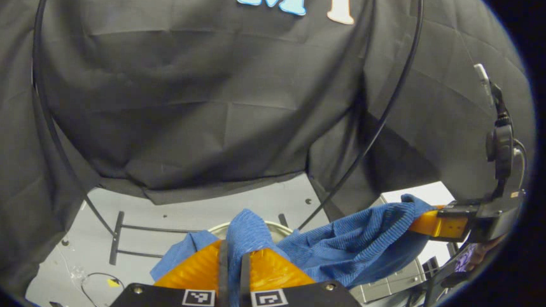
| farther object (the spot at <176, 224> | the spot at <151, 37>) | The spot at <176, 224> |
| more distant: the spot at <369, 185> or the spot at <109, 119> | The spot at <369, 185> |
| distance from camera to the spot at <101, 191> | 33.5 inches |
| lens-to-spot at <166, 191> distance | 38.4 inches |
